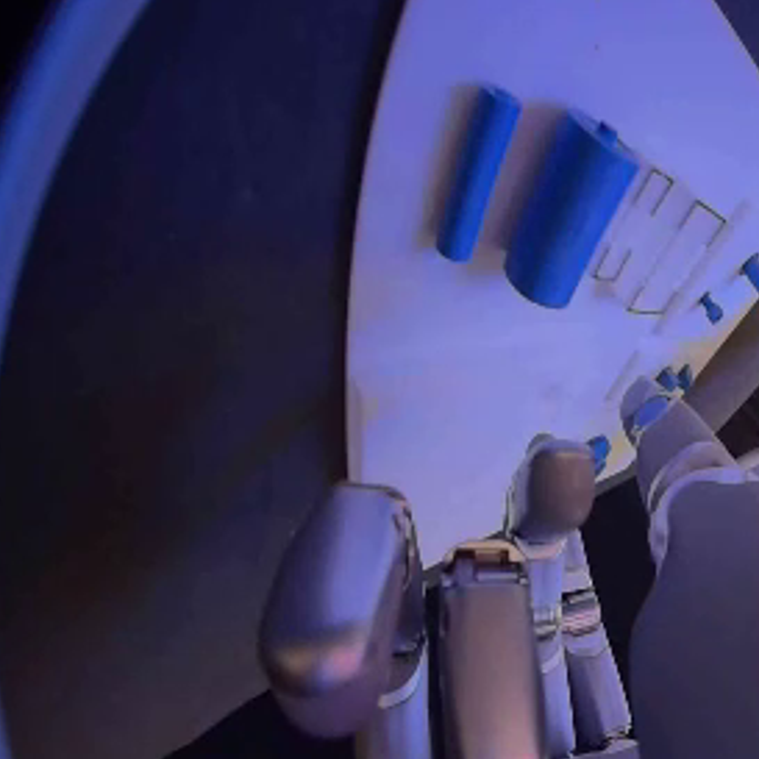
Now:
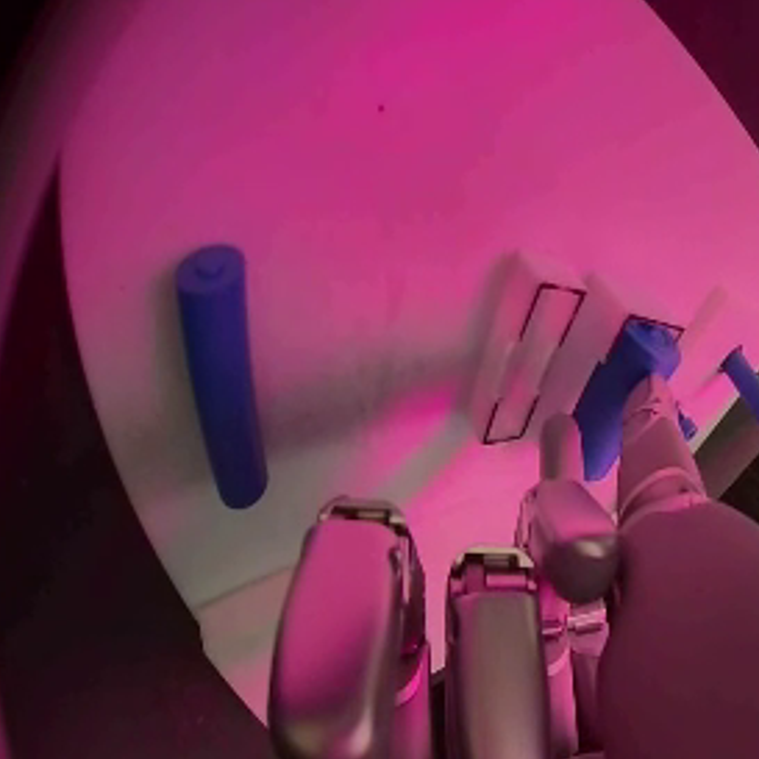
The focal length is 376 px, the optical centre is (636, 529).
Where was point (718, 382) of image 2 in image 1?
[741, 281]
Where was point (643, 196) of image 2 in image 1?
[707, 126]
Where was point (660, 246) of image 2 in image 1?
[712, 162]
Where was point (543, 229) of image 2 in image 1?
[651, 136]
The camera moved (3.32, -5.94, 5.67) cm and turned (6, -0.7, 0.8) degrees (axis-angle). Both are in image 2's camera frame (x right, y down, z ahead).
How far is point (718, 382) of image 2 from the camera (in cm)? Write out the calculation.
Same point in image 1: (741, 281)
Lens distortion: too large to triangulate
Depth by eye ≈ 26.2 cm
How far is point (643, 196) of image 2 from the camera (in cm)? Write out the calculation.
Same point in image 1: (707, 126)
Lens distortion: too large to triangulate
Depth by eye ≈ 10.4 cm
